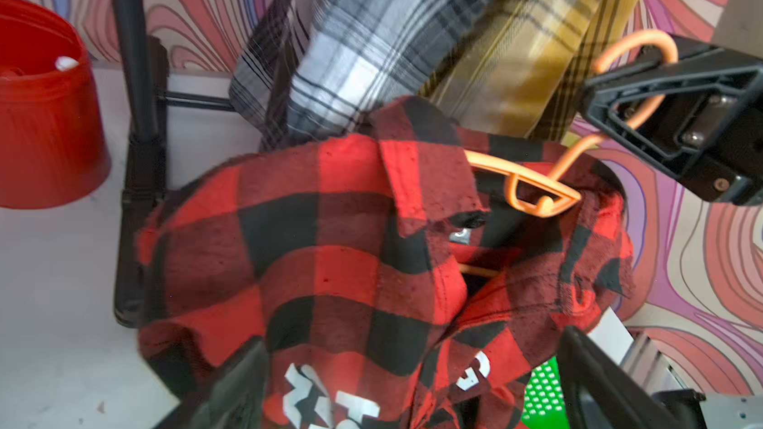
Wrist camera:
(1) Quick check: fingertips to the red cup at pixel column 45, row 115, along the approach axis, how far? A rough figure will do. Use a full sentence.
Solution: The axial distance from the jaws to the red cup at pixel column 45, row 115 is 0.18 meters.
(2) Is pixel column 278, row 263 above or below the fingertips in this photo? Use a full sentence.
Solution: In the photo, pixel column 278, row 263 is above the fingertips.
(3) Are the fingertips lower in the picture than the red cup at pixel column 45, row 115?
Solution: Yes.
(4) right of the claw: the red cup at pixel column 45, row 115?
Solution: No.
